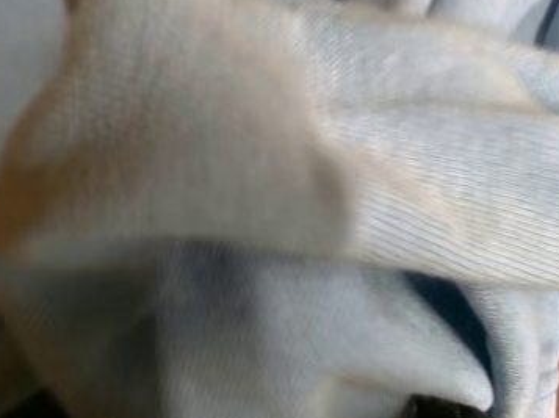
How far ahead along the tool axis is the cloth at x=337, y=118 from the TCP?
Along the gripper's pointing direction, the cloth lies ahead of the fingertips by 9 mm.
What is the lateral distance, with direction, from the gripper tips to the cloth?
Centering the tool tip on the cloth calls for a sideways translation of 14 mm to the right.
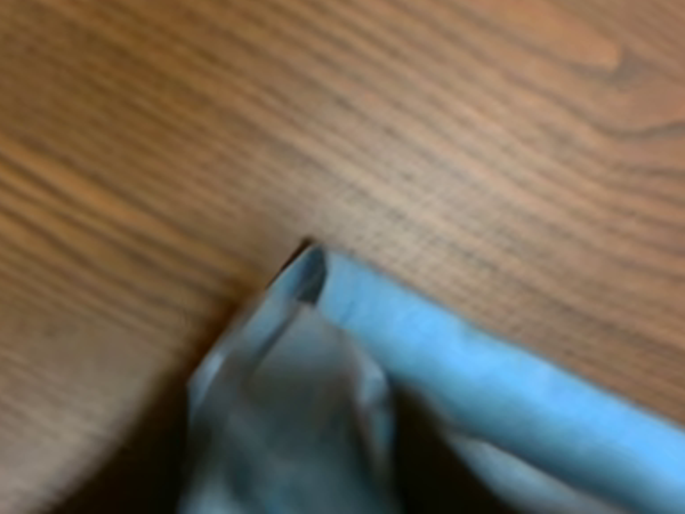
How far ahead along the tool axis is the cloth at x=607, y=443 from the TCP?
Along the gripper's pointing direction, the cloth lies ahead of the fingertips by 65 mm.
What is the lateral distance, with direction, from the gripper tips to the cloth?
Centering the tool tip on the cloth calls for a sideways translation of 105 mm to the right.
